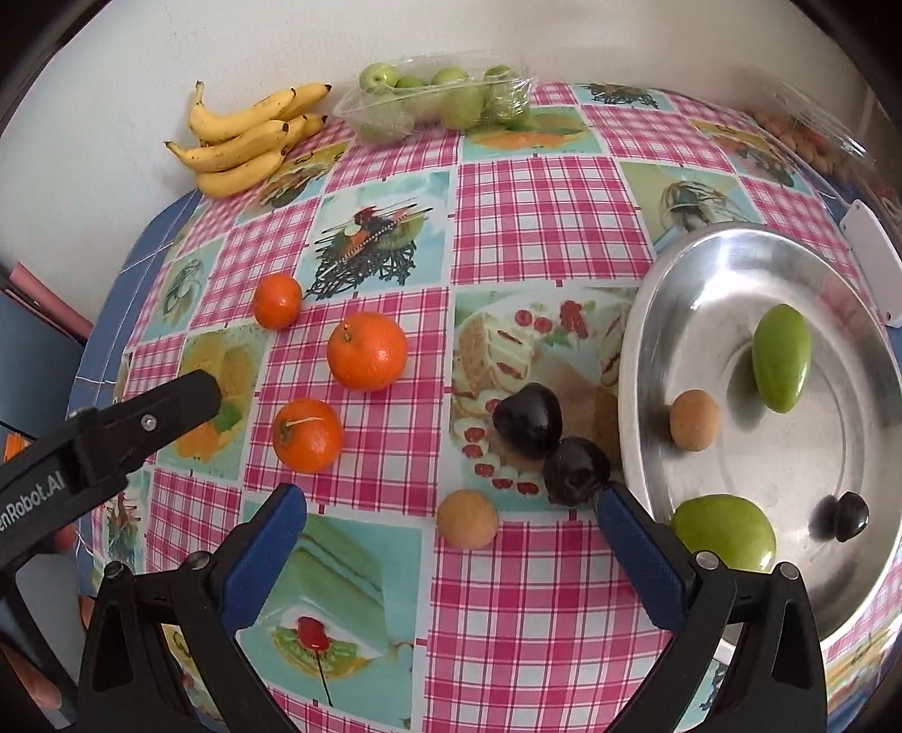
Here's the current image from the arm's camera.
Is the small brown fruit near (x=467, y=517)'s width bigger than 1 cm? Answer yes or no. yes
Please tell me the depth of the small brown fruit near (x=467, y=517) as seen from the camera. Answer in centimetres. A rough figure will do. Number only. 13
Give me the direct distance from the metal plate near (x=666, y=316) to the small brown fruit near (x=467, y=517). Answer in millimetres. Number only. 129
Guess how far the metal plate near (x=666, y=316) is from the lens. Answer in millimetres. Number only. 140
